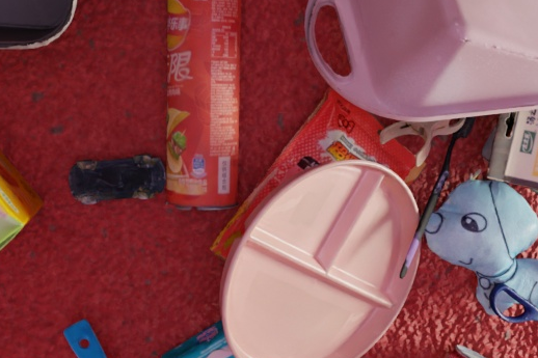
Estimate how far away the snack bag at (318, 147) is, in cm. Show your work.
Edge pixels: (343, 98), (220, 257)
Actual span ≈ 19.6 cm
Span in the image = sqrt((343 - 220)^2 + (257 - 98)^2) = 201 px
Focal length ≈ 950 px
Distance from the camera = focal length * actual span / span in the image = 950 * 19.6 / 201 = 92.6 cm
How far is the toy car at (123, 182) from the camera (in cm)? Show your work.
Edge pixels: (68, 183), (165, 174)
Actual span ≈ 9.3 cm
Span in the image = sqrt((165 - 68)^2 + (183 - 174)^2) = 97 px
Distance from the camera = focal length * actual span / span in the image = 950 * 9.3 / 97 = 91.1 cm
